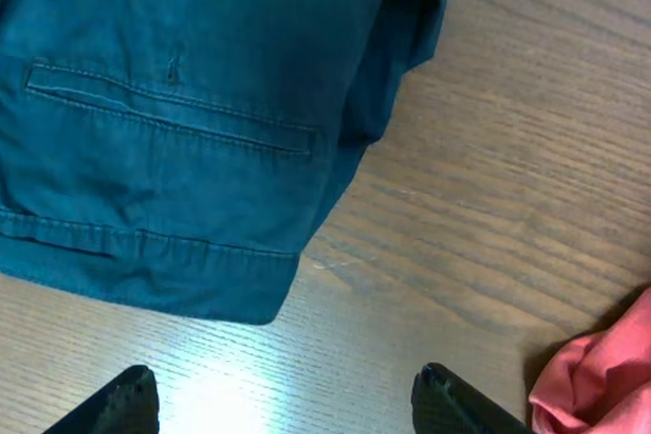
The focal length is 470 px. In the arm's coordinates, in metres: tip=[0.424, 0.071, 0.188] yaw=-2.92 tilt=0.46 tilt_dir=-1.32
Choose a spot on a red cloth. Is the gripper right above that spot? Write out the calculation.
Red cloth: at (635, 397)
Spot straight below the gripper: (287, 291)
Gap right in the picture ≈ 0.195 m
Gap up in the picture ≈ -0.059 m
Picture right, in the arm's axes = (cos(yaw), sin(yaw)) = (cos(-2.92), sin(-2.92)) = (-0.976, -0.220)
Picture up, in the arm's axes = (-sin(yaw), cos(yaw)) = (0.220, -0.976)
Move = gap right · picture right + gap up · picture up = 0.195 · (-0.976, -0.220) + (-0.059) · (0.220, -0.976) = (-0.203, 0.015) m
Target = tip + move = (0.424, 0.071) + (-0.203, 0.015) = (0.221, 0.086) m
Length of the move = √((-0.203)² + 0.015²) = 0.204 m
Lined up (within 0.02 m)? 0.204 ≥ 0.02, so no
